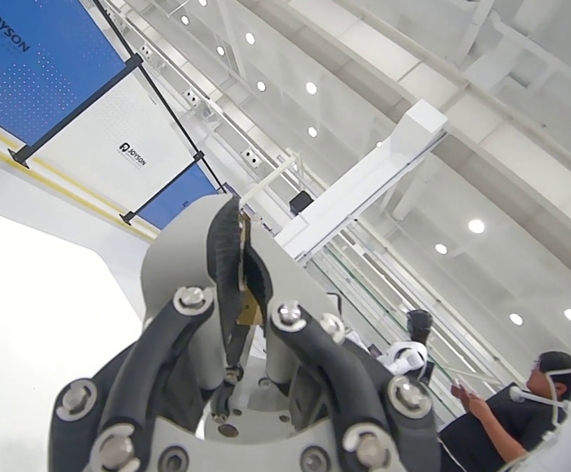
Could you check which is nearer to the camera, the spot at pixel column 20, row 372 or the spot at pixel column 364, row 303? The spot at pixel column 20, row 372.
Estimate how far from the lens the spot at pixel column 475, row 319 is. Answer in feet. 23.6 ft.
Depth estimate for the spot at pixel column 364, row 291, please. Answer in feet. 24.3 ft.
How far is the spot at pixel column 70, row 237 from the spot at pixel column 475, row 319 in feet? 24.9 ft.
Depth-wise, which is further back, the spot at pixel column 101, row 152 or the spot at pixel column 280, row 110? The spot at pixel column 280, row 110.
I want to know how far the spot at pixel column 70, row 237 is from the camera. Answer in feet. 6.9 ft.
